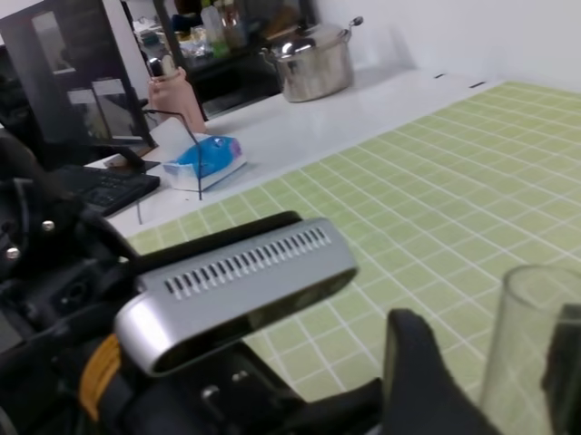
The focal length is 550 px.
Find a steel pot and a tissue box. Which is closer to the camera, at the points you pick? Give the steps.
Steel pot: at (311, 61), depth ≈ 141.7 cm
Tissue box: at (222, 158), depth ≈ 112.6 cm
Depths: 112.6 < 141.7
Closer to the camera: tissue box
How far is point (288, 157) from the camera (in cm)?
111.0
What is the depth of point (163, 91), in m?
1.435
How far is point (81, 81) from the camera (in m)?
1.226
